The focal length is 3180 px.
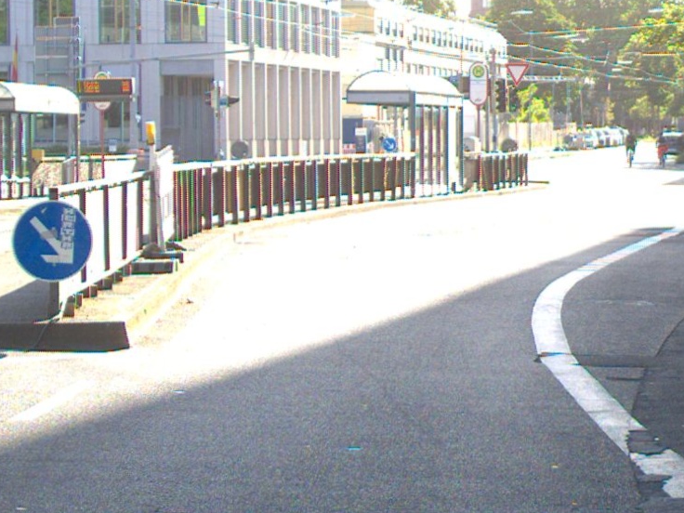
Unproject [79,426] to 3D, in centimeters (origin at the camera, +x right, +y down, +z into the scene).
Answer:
(-137, 88, 1674)

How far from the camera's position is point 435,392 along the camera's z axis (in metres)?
19.6

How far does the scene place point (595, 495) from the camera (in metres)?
14.1

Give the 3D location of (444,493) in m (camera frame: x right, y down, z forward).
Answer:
(0.46, 1.05, 14.19)

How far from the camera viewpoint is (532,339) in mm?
25172

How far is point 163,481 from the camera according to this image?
1428cm

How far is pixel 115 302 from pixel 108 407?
726cm

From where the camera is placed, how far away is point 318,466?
15133 mm

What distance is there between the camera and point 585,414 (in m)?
18.5

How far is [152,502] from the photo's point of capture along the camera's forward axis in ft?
44.4

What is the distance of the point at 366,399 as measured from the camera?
19216 mm

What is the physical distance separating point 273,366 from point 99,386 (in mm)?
2164

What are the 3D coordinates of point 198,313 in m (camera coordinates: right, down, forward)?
(-1.22, 0.48, 27.30)

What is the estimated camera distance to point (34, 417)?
1724cm
